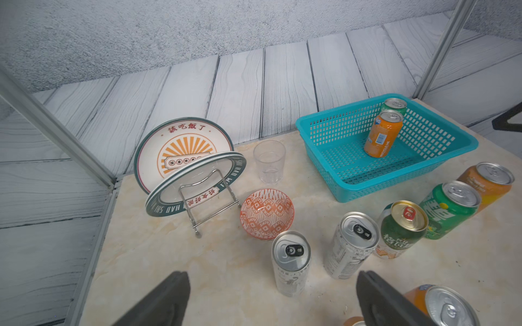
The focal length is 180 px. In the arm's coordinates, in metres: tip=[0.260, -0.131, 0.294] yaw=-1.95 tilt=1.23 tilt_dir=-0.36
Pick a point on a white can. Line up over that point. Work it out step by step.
White can: at (357, 234)
Going straight down, the gripper lands: below the image
Offset right in the image ~ 0.118 m
Offset up in the image ~ 0.086 m
Image right, in the arm's axes = (cos(yaw), sin(yaw)) = (cos(-1.95), sin(-1.95)) = (-0.370, -0.929)
Image up, in the arm's axes = (-sin(yaw), cos(yaw)) = (0.929, -0.370)
Move = offset right * image right + offset up * image up = 0.118 * (-0.370, -0.929) + 0.086 * (0.929, -0.370) = (0.036, -0.141) m
New position = tip + move = (0.260, -0.131) + (0.036, -0.141) = (0.296, -0.272) m
Length of the move = sqrt(0.036**2 + (-0.141)**2) = 0.146 m
Lined up already (within 0.02 m)? 0.146 >= 0.02, so no
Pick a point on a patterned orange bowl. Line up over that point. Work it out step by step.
Patterned orange bowl: at (267, 208)
Going straight down, the gripper lands: below the image
Offset right in the image ~ -0.013 m
Offset up in the image ~ 0.209 m
Image right, in the arm's axes = (cos(yaw), sin(yaw)) = (cos(-1.95), sin(-1.95)) = (-0.370, -0.929)
Image up, in the arm's axes = (-sin(yaw), cos(yaw)) = (0.929, -0.370)
Move = offset right * image right + offset up * image up = -0.013 * (-0.370, -0.929) + 0.209 * (0.929, -0.370) = (0.199, -0.065) m
New position = tip + move = (0.260, -0.131) + (0.199, -0.065) = (0.459, -0.196) m
Length of the move = sqrt(0.199**2 + (-0.065)**2) = 0.209 m
Lined up already (within 0.02 m)? 0.209 >= 0.02, so no
